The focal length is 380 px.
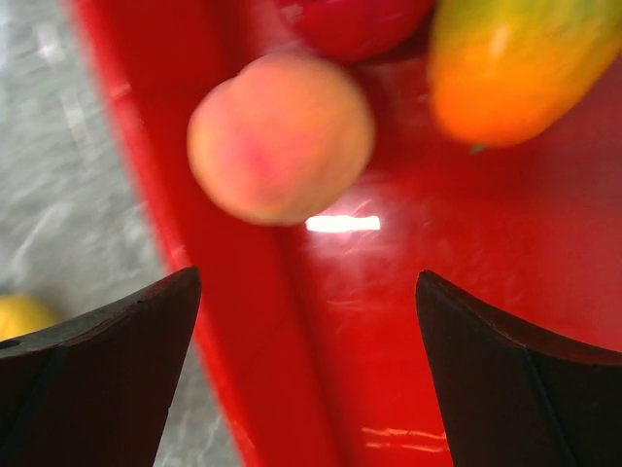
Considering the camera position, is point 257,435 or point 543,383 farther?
point 257,435

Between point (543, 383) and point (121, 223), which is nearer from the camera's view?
point (543, 383)

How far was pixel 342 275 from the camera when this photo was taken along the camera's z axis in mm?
237

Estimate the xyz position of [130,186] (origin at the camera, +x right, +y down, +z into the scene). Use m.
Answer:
(-0.130, -0.031, 0.262)

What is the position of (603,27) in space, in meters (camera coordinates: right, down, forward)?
(0.090, -0.065, 0.120)

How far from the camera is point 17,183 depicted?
290 mm

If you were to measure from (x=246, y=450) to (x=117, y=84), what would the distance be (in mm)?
193

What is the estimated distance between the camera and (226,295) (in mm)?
196

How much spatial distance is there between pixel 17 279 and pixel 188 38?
28.5 centimetres

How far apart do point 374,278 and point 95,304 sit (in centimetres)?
23.7

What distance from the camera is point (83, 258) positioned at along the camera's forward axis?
11.81 inches

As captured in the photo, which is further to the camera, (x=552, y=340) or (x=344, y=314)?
(x=344, y=314)

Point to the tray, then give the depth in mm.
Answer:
(389, 292), 233 mm

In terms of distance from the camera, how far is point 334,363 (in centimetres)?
26.2

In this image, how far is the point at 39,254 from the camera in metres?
0.313

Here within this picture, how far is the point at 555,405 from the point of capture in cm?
6.0

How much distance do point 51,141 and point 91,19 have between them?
162 millimetres

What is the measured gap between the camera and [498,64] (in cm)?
13.0
